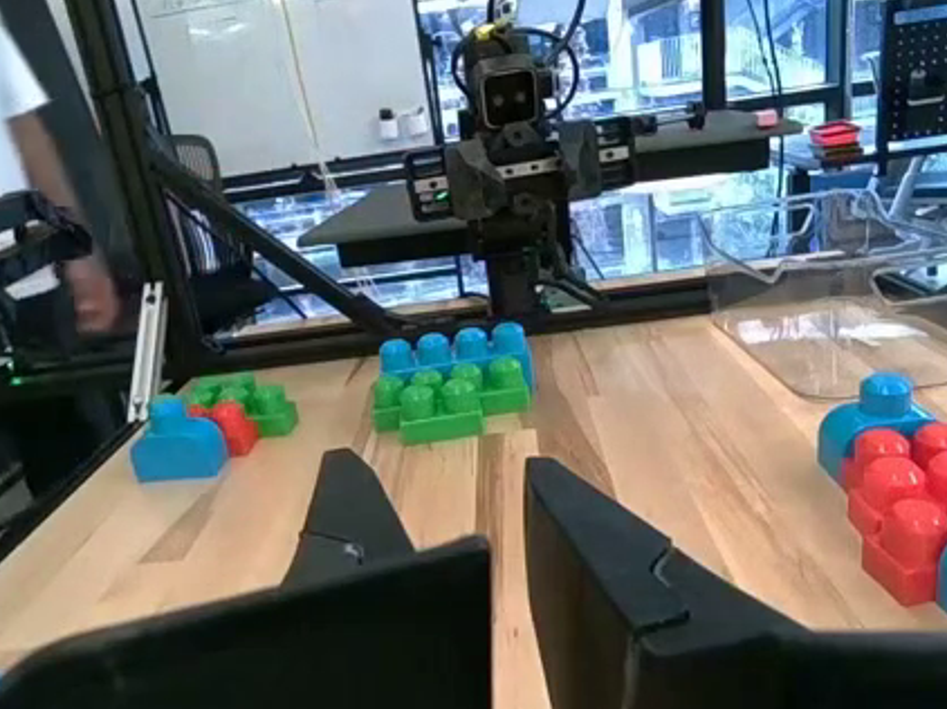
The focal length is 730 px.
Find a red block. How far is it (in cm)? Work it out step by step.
Location: (903, 550)
Opposite edges: (893, 595), (915, 499)
Span in the image = sqrt((915 - 893)**2 + (595 - 499)**2) = 98 px
Physical span ~ 4.5 cm
Distance from the camera = focal length * physical span / span in the image = 730 * 4.5 / 98 = 33.5 cm
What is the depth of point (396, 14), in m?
3.050
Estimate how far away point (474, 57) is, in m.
0.584
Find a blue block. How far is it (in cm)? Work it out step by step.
Location: (178, 452)
Opposite edges: (138, 439), (223, 439)
Span in the image = 223 - 138 = 85 px
Physical span ~ 6.2 cm
Distance from the camera = focal length * physical span / span in the image = 730 * 6.2 / 85 = 53.2 cm
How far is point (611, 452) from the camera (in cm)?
50.2
